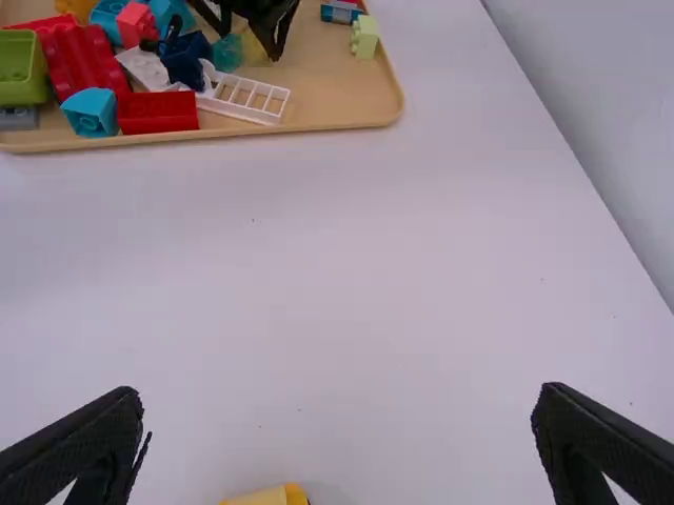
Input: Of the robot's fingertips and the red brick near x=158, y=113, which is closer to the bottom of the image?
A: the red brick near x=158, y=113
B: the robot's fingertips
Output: B: the robot's fingertips
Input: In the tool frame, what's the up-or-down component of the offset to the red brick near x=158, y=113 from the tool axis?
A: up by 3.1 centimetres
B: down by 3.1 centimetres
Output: A: up by 3.1 centimetres
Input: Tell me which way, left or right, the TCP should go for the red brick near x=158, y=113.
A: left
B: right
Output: A: left
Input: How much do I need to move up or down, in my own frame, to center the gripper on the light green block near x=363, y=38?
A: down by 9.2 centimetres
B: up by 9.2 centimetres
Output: B: up by 9.2 centimetres
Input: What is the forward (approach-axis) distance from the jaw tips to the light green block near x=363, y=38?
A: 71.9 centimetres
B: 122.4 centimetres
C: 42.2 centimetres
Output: C: 42.2 centimetres
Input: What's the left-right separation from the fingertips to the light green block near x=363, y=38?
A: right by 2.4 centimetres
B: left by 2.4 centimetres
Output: A: right by 2.4 centimetres
